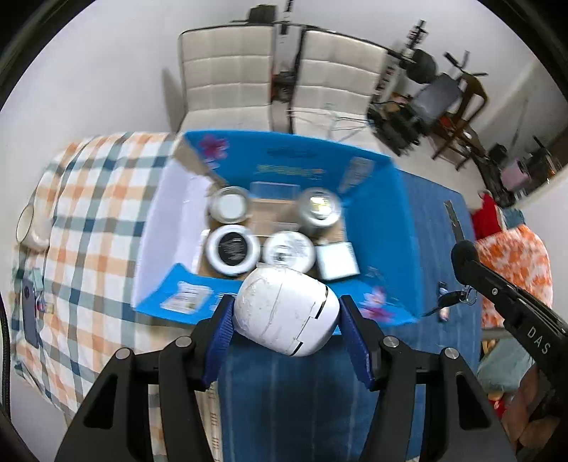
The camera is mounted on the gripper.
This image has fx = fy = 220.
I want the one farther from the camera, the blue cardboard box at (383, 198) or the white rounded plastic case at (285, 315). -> Probably the blue cardboard box.
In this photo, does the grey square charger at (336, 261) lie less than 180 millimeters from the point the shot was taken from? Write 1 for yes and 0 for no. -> 0
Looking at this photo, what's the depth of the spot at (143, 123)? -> Close to 718 millimeters.
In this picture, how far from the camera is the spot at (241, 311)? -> Looks like 101 millimeters.
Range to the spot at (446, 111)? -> Close to 1190 millimeters.
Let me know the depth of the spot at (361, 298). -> Somewhere near 282 millimeters.
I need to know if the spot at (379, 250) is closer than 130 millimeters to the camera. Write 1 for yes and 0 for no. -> 0
